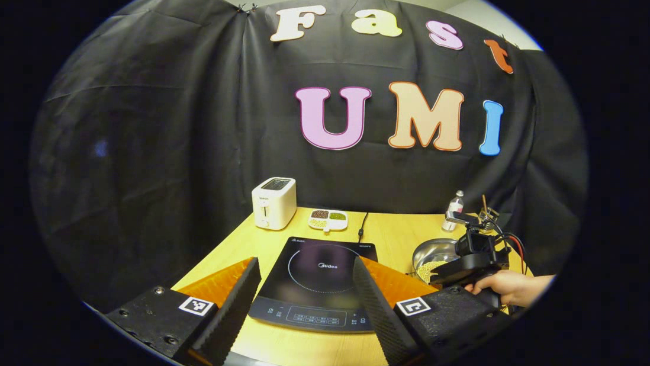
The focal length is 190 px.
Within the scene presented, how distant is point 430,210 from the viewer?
76.9cm

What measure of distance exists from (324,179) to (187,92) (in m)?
0.677

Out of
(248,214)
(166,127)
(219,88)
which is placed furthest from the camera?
(248,214)

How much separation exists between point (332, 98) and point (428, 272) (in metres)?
0.753

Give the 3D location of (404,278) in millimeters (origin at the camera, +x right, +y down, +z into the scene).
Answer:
(55, 73, 105)

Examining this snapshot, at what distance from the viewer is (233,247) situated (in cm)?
53.1

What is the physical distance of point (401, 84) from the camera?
0.613 meters

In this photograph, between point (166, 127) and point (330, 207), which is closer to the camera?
point (166, 127)

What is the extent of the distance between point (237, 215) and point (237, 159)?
1.035 feet

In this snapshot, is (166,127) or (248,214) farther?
(248,214)

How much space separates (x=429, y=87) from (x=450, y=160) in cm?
35.5

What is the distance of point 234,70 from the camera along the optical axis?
25.52 inches

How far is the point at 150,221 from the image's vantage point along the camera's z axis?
1.311ft

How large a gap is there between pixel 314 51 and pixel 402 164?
0.672 m

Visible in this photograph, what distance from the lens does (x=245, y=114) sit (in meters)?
0.751

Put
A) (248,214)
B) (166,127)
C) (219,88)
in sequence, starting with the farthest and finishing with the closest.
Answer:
(248,214)
(219,88)
(166,127)

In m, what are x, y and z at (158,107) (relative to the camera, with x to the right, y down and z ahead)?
(-0.507, -0.263, 0.369)

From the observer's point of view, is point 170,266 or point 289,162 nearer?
point 170,266

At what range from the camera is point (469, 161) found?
0.668 meters

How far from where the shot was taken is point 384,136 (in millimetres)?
701

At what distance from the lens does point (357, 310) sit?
0.975 ft

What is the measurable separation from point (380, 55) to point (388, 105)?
0.263 metres

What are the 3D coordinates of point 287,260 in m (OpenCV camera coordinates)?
(-0.093, 0.228, 0.443)
